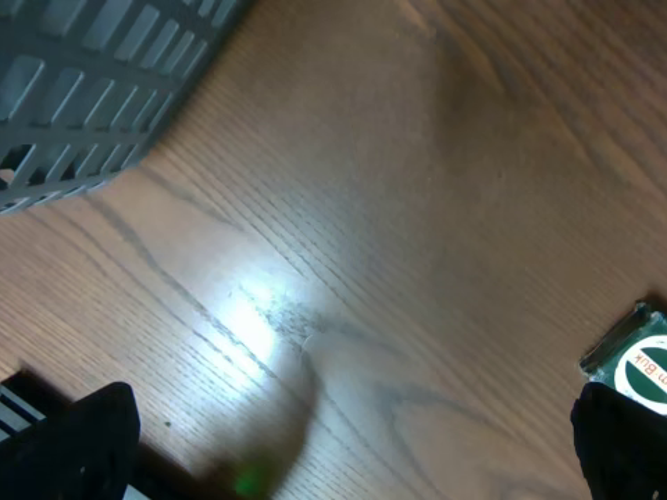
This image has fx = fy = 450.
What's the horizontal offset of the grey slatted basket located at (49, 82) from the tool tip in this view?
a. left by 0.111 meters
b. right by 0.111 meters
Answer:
a
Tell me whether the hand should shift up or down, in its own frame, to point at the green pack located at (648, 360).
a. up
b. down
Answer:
b
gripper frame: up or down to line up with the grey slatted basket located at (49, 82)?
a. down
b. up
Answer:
b
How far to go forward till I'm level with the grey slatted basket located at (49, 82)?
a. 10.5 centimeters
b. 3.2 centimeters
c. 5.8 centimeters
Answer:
a
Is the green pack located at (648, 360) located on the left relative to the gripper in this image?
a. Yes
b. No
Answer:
b
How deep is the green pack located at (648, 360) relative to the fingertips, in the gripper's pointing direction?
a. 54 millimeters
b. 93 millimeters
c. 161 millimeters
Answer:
c
